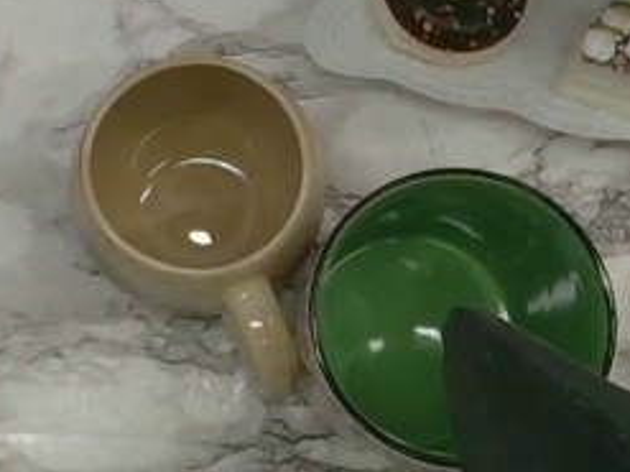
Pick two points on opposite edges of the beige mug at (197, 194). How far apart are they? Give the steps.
Physical size ≈ 9.8 cm
Edge pixels: (179, 313), (218, 58)
Size in pixels = √((218 − 179)² + (313 − 58)²) = 258 px
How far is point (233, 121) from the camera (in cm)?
41.2
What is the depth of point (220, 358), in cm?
44.1
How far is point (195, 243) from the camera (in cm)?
44.0
